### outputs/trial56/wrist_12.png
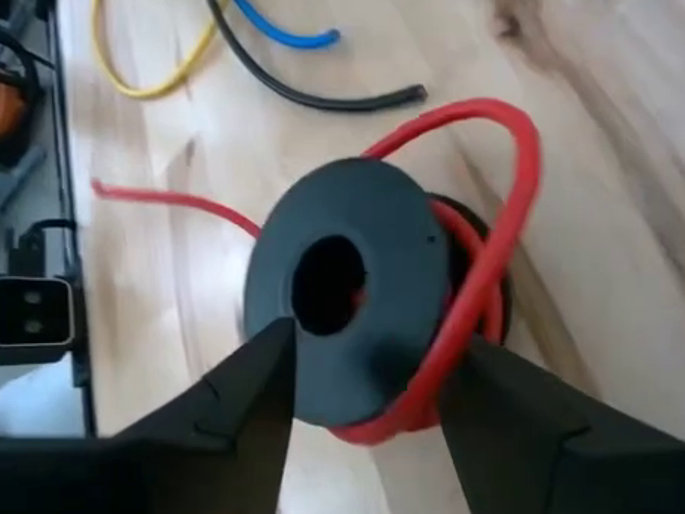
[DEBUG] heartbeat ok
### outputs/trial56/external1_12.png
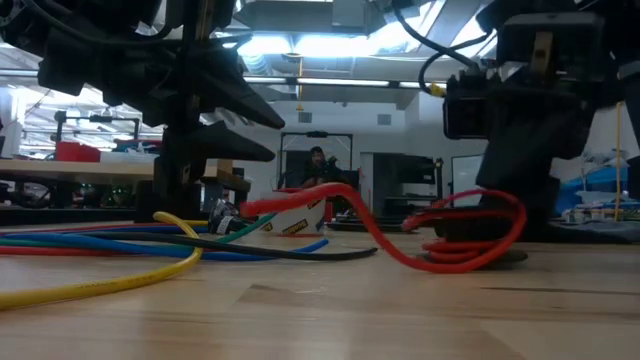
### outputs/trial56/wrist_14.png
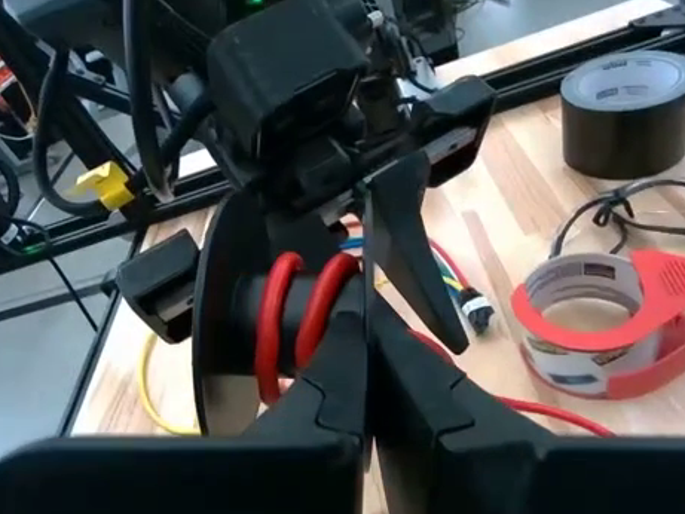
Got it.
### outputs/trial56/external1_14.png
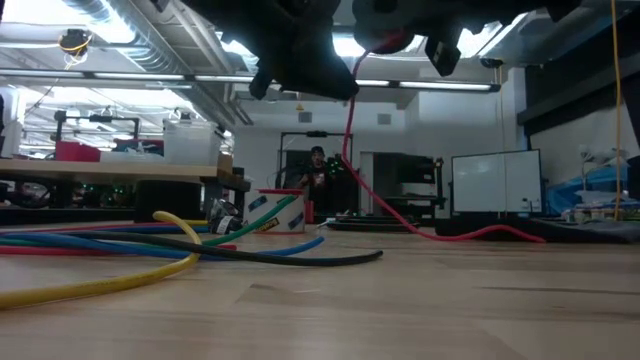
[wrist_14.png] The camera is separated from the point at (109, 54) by 19 centimetres.
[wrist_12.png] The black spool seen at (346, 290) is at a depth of 13 centimetres.
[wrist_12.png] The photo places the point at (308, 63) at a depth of 19 centimetres.
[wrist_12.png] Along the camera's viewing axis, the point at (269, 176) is 20 centimetres out.
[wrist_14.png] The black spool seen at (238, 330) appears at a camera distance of 13 centimetres.
